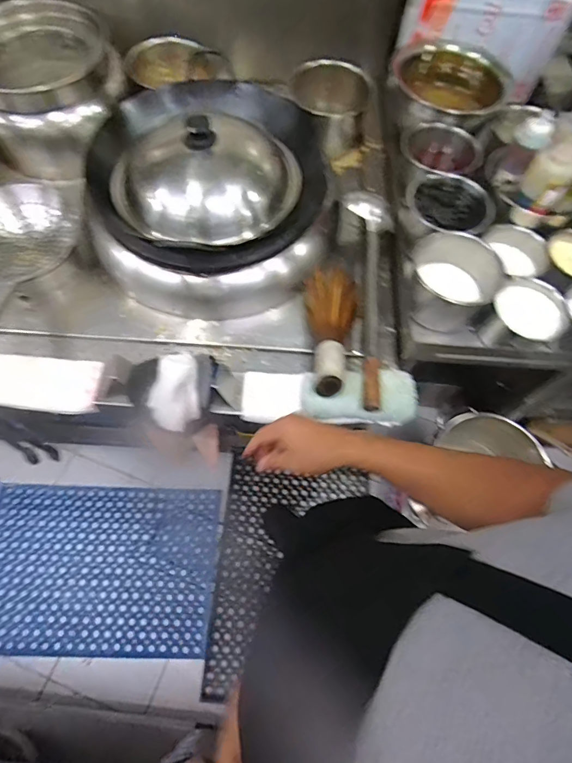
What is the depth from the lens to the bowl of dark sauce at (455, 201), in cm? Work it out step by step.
Opposite edges: (405, 204), (495, 204)
Physical size parallel to the image plane: about 17.2 cm
Size in pixels = 495 - 405 = 90 px
Focal length: about 420 px
Distance = focal length * physical size / size in pixels = 420 * 17.2 / 90 = 80.3 cm
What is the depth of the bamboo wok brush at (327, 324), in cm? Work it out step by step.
Opposite edges: (323, 268), (337, 394)
Physical size parallel to the image plane: about 23.3 cm
Size in pixels = sqrt((337 - 323)^2 + (394 - 268)^2) = 127 px
Distance = focal length * physical size / size in pixels = 420 * 23.3 / 127 = 77.1 cm
